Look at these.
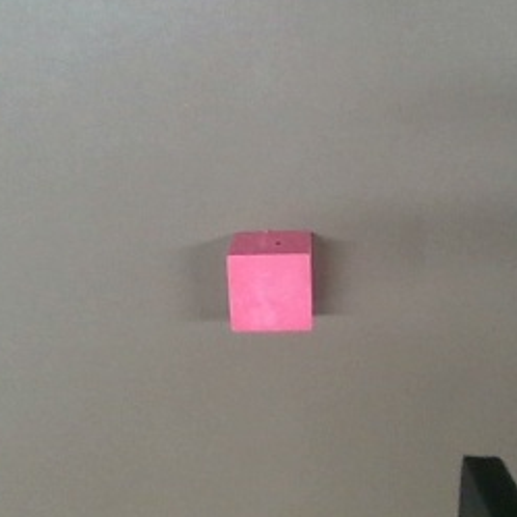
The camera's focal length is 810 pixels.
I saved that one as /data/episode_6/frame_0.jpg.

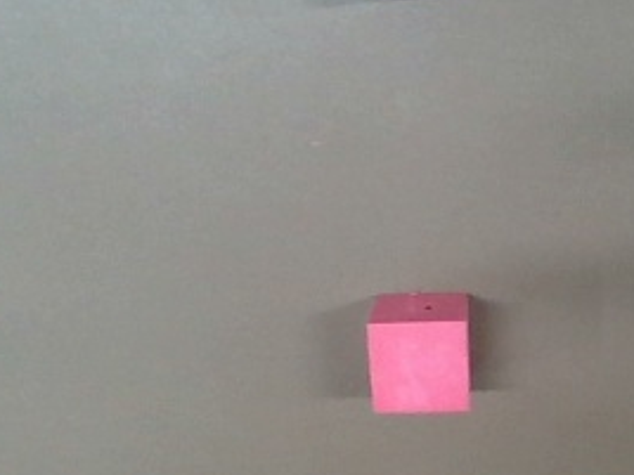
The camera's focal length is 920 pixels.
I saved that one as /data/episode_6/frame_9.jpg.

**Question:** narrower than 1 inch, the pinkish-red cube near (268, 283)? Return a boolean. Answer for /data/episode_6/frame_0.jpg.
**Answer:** False

